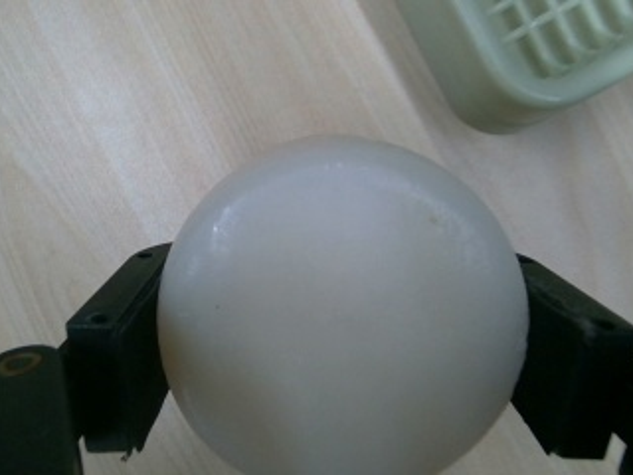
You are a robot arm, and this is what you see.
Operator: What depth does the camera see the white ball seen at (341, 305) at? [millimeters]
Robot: About 70 millimeters.
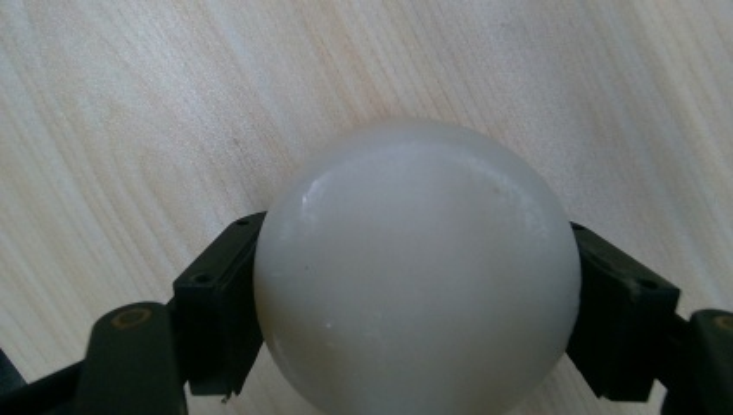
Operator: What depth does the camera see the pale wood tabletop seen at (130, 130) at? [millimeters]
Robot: About 101 millimeters.
